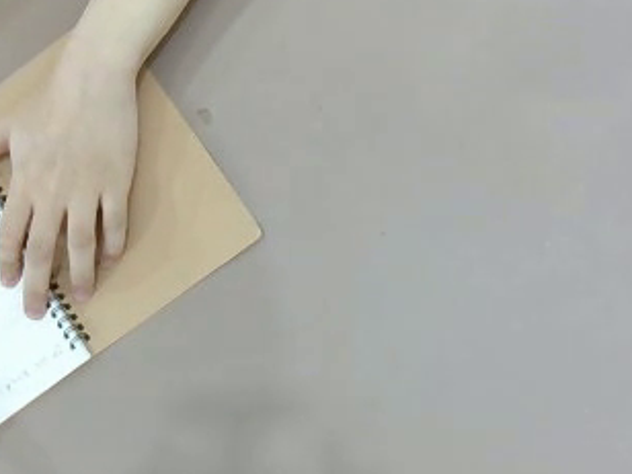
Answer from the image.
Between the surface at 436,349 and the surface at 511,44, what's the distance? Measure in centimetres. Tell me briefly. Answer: 20.4cm
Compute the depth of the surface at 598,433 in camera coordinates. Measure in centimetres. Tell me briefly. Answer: Around 42.9cm.
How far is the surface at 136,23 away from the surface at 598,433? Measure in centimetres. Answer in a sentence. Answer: I get 38.7cm.
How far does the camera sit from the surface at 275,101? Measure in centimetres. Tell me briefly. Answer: About 47.9cm from the camera.
